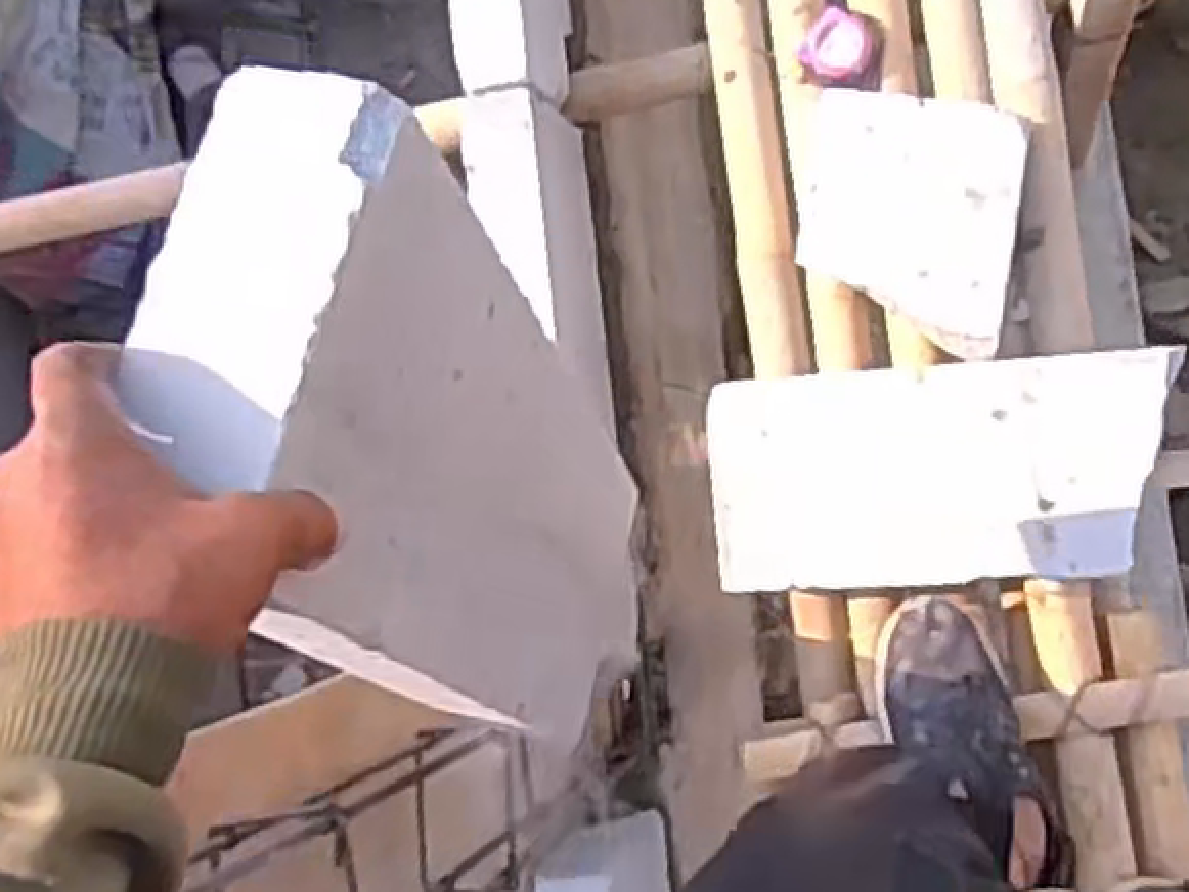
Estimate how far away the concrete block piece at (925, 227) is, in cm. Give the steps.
Endpoints: (947, 100), (947, 357)
True size ≈ 25.0 cm
Size in the image = 357 - 100 = 257 px
Focal length ≈ 1420 px
Depth = focal length · true size / size in the image = 1420 · 25.0 / 257 = 138.1 cm
